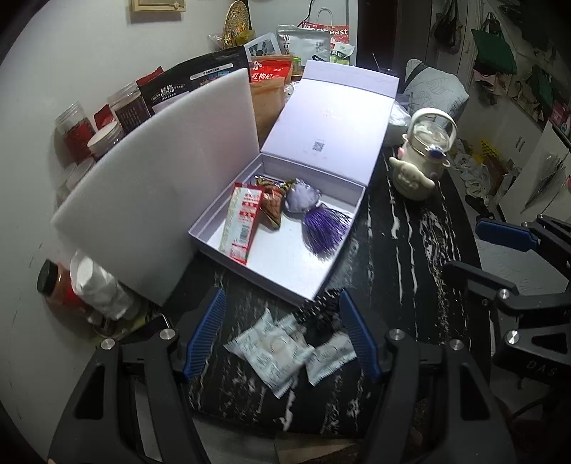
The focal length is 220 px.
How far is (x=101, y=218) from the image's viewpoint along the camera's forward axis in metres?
0.19

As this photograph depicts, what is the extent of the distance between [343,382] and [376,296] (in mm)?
145

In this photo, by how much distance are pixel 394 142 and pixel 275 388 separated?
2.010 feet

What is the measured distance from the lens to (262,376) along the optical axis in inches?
9.29

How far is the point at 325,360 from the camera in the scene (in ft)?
0.79

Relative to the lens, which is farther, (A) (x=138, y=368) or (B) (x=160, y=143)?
(B) (x=160, y=143)

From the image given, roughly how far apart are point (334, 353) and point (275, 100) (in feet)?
1.57

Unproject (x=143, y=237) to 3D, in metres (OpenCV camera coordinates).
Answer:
(-0.190, 0.009, 0.259)

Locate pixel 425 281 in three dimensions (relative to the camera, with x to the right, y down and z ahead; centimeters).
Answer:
(25.0, 9.0, 32.0)

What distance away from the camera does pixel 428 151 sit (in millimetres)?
305

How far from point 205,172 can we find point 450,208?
523 mm

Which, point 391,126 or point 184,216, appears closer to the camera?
point 184,216

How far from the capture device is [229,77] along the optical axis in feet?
0.89

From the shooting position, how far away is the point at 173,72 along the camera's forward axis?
30.9 centimetres

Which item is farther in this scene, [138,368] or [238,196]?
[238,196]

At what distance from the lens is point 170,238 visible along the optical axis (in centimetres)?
30.8

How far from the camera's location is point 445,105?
50.1cm

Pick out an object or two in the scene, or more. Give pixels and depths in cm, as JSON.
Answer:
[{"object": "purple tasselled sachet", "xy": [303, 198], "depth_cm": 39.1}, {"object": "black dotted cloth", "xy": [321, 314], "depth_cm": 25.3}, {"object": "red-and-white packet", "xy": [243, 223], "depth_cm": 37.2}, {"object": "black marble table", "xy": [410, 268], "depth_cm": 33.8}, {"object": "white foam board", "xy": [161, 186], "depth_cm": 25.8}, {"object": "brown patterned sachet", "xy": [273, 207], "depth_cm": 37.7}]
